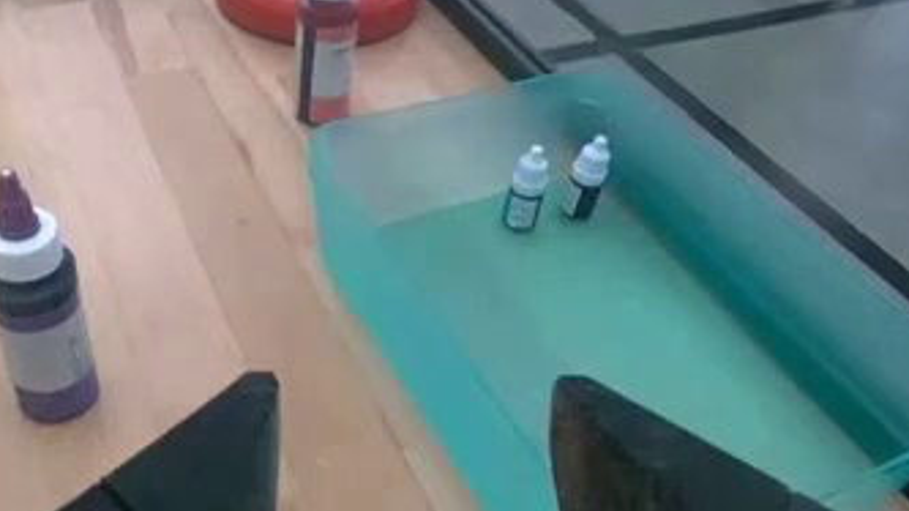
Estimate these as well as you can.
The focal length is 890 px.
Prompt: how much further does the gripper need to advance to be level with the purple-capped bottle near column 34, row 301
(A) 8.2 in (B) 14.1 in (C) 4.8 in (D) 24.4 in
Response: (A)

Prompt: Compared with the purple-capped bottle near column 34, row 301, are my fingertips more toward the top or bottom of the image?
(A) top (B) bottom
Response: (B)

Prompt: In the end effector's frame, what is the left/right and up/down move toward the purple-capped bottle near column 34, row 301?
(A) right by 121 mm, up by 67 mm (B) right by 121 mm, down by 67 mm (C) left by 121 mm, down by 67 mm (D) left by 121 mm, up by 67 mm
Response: (C)

